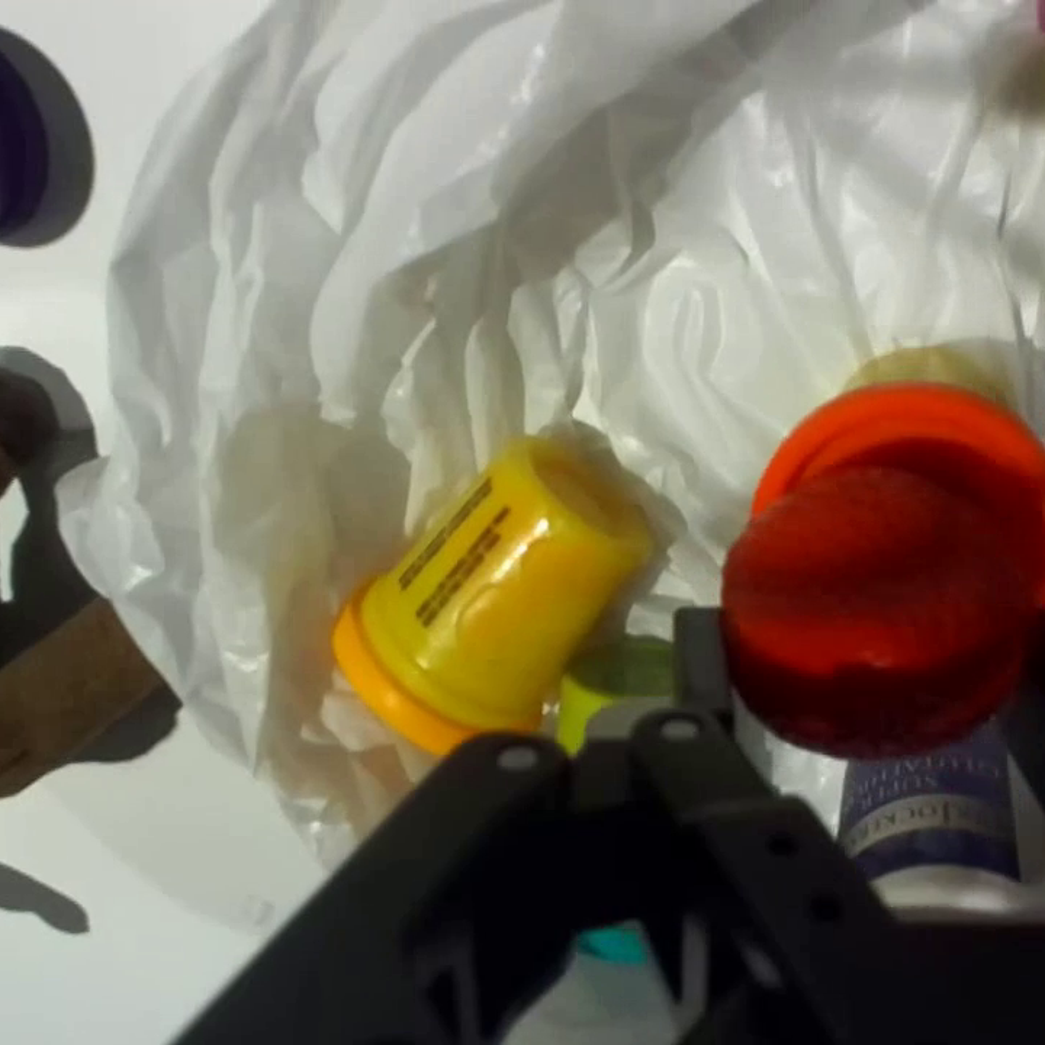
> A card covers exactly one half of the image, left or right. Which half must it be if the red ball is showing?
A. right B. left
B
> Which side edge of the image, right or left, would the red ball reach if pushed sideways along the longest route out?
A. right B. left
B
